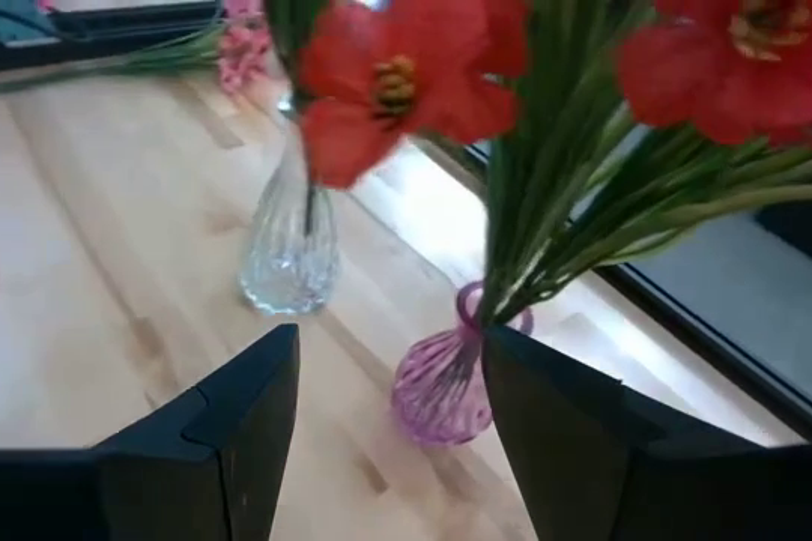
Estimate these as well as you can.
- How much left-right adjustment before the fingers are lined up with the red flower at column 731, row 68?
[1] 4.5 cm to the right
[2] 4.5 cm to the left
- 1
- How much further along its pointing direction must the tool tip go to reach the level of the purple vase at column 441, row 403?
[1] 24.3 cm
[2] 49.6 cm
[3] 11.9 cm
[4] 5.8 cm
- 3
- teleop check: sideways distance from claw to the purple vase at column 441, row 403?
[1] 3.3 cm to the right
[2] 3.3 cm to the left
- 1
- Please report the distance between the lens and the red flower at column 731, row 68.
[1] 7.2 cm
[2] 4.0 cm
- 1
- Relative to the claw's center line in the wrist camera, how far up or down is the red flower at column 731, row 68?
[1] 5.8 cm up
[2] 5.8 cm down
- 1
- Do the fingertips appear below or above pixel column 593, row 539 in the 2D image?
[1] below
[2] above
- 2
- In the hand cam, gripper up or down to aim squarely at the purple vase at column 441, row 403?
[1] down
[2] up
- 1
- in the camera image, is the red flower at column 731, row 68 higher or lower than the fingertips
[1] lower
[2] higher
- 2
